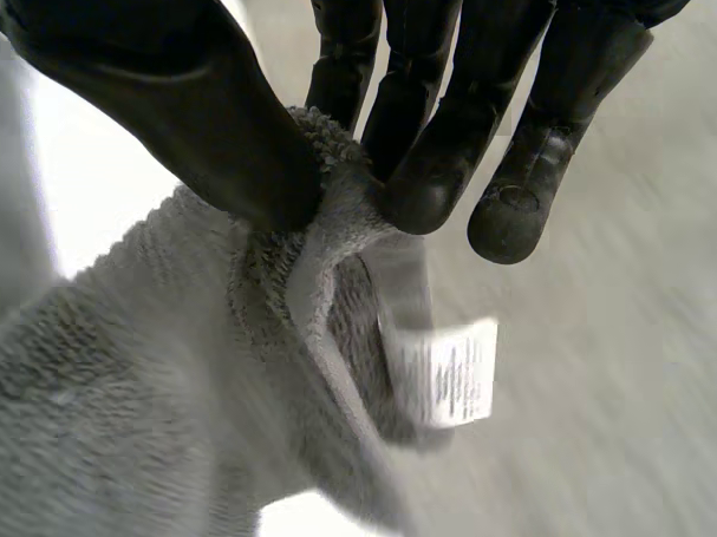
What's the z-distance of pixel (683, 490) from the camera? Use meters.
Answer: 0.481 meters
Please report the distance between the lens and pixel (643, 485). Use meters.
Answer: 0.495 meters
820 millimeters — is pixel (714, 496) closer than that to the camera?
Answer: yes
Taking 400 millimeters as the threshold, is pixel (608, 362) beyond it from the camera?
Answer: yes
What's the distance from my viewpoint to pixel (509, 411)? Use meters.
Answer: 0.556 meters
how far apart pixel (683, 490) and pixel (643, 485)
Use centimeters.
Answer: 3.6 centimeters
